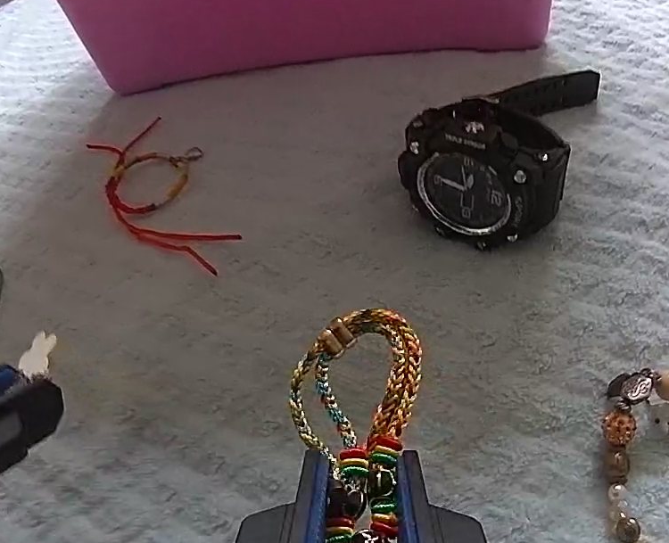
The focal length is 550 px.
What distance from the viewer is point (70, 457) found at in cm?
18.5

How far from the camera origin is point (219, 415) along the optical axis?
18.6 cm

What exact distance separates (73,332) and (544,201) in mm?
205

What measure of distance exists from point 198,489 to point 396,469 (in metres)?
0.09

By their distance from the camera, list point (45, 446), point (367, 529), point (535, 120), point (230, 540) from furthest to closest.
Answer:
point (535, 120)
point (45, 446)
point (230, 540)
point (367, 529)

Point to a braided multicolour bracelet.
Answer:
(356, 362)

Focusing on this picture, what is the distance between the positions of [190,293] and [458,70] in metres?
0.20

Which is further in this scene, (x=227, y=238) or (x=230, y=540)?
(x=227, y=238)

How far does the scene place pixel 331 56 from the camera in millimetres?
326

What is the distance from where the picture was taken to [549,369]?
17.5 centimetres

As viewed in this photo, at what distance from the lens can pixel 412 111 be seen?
279 mm

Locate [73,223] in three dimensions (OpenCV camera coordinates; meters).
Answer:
(-0.142, -0.030, 0.276)

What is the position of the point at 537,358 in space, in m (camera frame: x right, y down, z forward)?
(0.070, 0.029, 0.178)

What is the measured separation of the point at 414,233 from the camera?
0.737 ft

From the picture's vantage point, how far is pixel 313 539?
0.08m

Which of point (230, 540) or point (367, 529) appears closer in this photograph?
point (367, 529)

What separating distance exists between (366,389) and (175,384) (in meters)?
0.07

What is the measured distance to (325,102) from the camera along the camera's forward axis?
0.982ft
